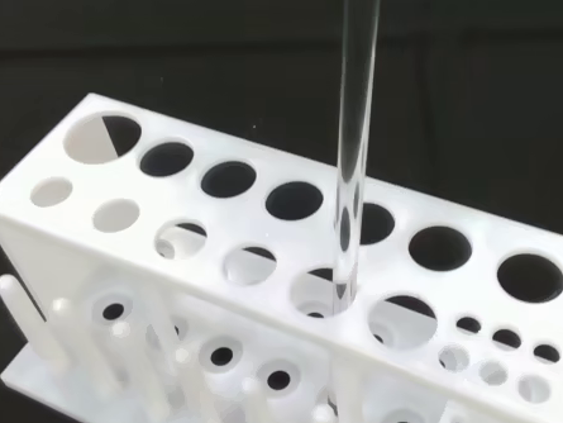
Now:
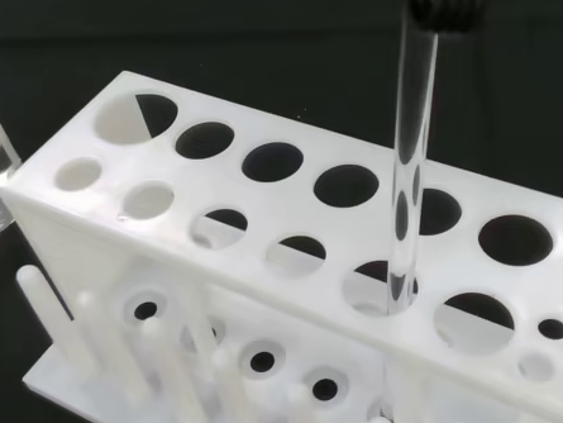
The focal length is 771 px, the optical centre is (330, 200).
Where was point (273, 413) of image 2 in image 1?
[232, 403]
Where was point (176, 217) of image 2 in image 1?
[141, 230]
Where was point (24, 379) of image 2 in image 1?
[1, 376]
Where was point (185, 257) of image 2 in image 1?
[150, 267]
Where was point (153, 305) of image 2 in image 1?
[120, 306]
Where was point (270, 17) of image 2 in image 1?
[226, 30]
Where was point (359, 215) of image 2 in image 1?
[306, 227]
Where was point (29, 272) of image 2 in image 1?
[7, 281]
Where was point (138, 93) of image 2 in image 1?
[104, 114]
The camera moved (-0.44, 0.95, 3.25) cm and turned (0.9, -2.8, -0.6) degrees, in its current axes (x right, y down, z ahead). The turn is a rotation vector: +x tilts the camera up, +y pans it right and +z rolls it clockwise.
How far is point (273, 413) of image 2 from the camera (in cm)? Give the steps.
Same point in image 1: (232, 403)
Lens distortion: small
Without the rotation = (232, 403) rotated by (-0.9, 2.8, 0.6) degrees = (268, 414)
Shift in x = 268 - 273 = -5 px, too small to triangulate
Depth by eye ≈ 29.0 cm
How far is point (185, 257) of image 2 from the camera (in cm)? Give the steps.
Same point in image 1: (150, 267)
Lens distortion: small
Without the rotation = (150, 267) rotated by (-0.9, 2.8, 0.6) degrees = (188, 277)
Shift in y = 277 - 257 = 20 px
Pixels from centre = 277 - 200 = 77 px
Depth = (focal length · move down - pixels from centre · move ahead) / shift = (771 · 0.95 - 77 · 3.25) / 20 = (732.45 - 250.25) / 20 = 482.2 / 20 = 24.1 cm
